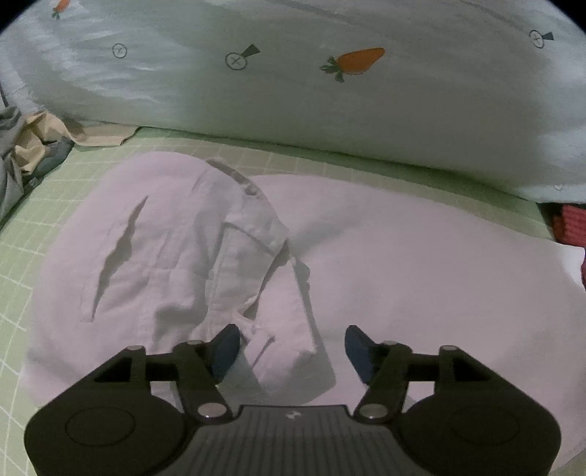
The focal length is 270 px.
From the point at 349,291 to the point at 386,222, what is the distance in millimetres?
103

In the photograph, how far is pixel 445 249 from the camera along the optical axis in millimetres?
274

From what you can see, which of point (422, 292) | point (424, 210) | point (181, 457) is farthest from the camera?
point (424, 210)

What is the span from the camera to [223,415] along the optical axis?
0.190ft

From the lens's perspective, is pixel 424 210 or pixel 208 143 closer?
pixel 424 210

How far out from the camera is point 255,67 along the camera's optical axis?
10.40 inches

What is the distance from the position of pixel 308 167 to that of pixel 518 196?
1.409ft

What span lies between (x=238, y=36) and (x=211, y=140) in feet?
0.58

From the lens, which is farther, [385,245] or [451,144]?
[451,144]

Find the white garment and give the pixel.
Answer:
(227, 256)

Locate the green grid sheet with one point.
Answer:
(22, 256)

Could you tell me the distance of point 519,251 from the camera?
30.3 cm

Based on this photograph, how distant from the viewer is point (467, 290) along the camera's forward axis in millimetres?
247

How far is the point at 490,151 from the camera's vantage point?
1.043 feet

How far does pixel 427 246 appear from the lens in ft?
0.90

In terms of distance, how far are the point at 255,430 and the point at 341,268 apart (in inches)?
8.13

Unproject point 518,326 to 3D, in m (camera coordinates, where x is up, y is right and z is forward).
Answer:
(-0.071, 0.261, 0.230)

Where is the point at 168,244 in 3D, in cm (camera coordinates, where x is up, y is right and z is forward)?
(1.2, -7.6, 15.4)

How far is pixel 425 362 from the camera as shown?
8.5 centimetres
